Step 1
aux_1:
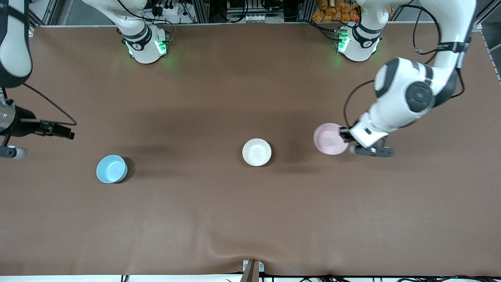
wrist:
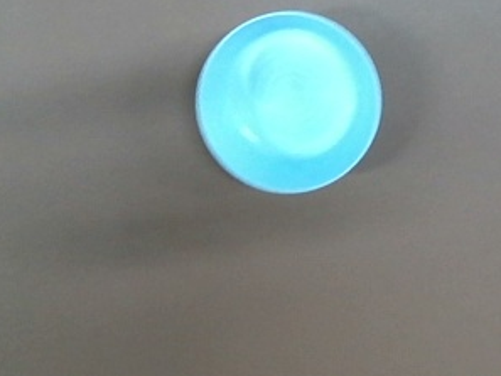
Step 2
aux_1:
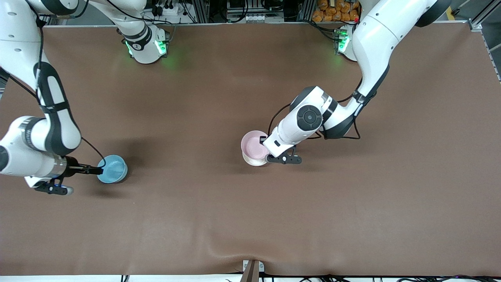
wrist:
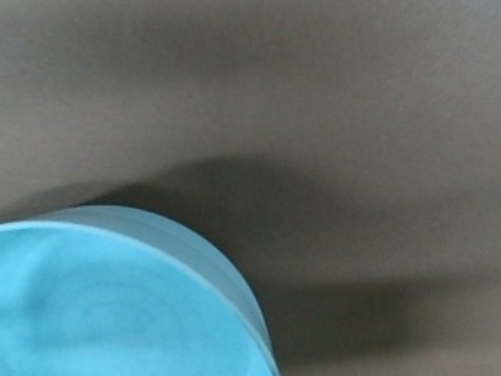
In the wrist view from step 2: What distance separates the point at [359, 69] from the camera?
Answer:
186 mm
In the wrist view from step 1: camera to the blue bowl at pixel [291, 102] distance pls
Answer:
465 mm
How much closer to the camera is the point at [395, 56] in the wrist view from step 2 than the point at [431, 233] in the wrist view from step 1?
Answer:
299 mm
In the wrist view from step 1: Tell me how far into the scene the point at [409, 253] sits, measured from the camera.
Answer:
489 mm
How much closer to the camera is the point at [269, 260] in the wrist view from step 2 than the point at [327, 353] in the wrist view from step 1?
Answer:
310 mm
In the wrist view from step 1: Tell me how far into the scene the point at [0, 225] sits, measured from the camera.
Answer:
520 mm
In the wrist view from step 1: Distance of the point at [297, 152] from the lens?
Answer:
473 mm
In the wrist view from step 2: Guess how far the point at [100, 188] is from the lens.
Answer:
209 mm
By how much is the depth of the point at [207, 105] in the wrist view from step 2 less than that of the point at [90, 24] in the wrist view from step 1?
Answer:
273 mm
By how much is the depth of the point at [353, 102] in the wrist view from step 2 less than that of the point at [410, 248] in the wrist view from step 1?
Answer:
298 mm
